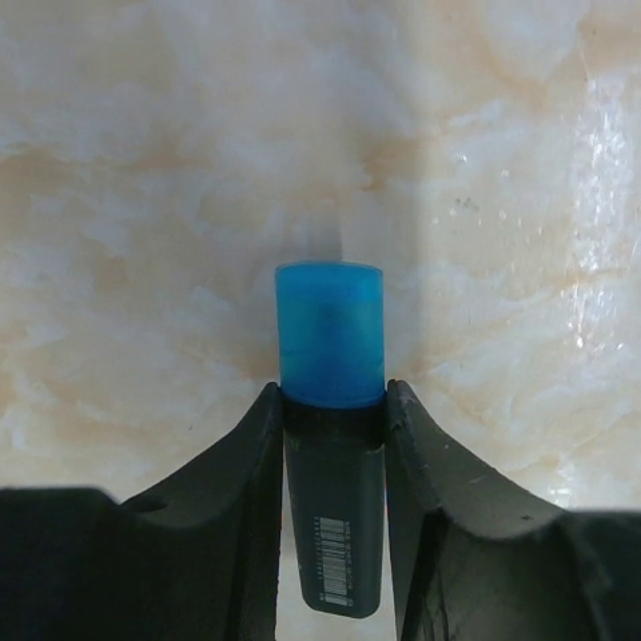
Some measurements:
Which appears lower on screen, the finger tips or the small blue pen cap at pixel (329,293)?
the finger tips
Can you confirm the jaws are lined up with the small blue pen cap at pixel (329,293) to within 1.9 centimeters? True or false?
false
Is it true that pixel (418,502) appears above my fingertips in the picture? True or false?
false
